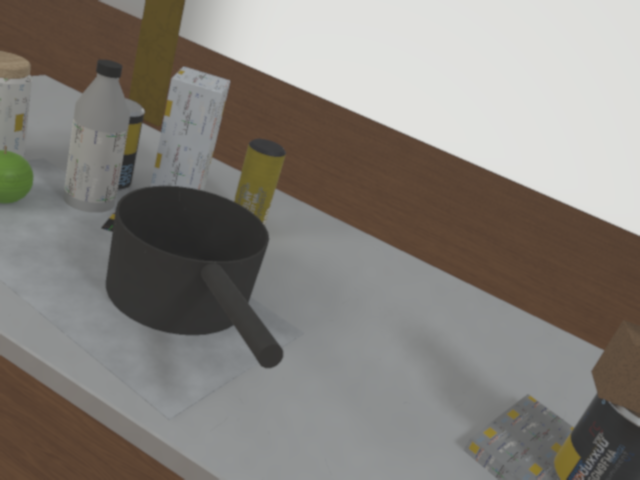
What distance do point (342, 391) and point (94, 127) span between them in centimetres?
44.2

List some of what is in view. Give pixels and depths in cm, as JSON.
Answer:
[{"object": "pot", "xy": [182, 282], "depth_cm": 63.7}, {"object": "can", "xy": [260, 176], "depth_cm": 86.6}]

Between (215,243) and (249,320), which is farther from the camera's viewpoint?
(215,243)

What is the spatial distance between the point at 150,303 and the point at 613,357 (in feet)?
1.48

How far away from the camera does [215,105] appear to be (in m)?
0.83

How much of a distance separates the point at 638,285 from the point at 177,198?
3.66 metres

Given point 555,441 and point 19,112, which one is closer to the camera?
point 555,441

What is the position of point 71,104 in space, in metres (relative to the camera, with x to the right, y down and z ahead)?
(-0.455, -0.248, 1.152)

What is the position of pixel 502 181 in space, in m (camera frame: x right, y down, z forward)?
(1.401, -0.449, 4.829)

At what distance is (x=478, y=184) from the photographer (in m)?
4.57

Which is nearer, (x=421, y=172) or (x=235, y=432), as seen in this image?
(x=235, y=432)

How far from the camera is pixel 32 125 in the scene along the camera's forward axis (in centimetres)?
102.3

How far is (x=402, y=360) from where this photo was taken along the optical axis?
756 millimetres

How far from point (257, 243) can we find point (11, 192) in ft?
1.01

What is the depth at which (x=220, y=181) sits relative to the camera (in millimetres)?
1052

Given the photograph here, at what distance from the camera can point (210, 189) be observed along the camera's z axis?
1013 mm

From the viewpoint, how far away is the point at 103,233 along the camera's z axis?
2.626ft

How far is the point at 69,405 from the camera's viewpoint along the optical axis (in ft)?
5.56
